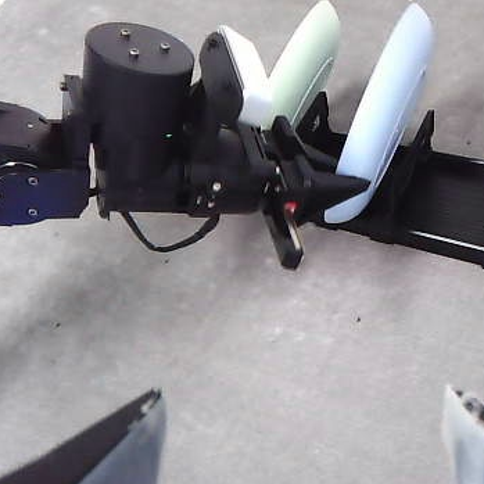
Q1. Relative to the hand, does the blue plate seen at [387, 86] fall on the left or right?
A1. right

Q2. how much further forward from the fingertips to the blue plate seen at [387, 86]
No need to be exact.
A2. 38 centimetres

